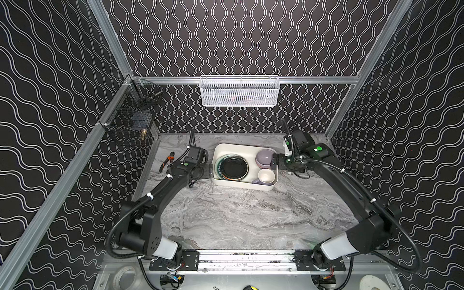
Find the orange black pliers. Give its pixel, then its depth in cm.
(172, 153), 111.2 cm
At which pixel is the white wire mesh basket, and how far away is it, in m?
(261, 92), 0.963 m
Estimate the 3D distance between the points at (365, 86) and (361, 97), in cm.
5.3
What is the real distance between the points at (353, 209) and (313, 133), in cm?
88.6
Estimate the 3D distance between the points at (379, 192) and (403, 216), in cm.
13.6
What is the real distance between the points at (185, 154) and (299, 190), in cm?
63.4
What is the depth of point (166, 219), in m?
0.870
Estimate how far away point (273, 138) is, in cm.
121.8
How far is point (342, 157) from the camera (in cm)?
111.6
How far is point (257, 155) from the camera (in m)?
1.010
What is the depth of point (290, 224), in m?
0.859
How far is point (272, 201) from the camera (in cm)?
92.9
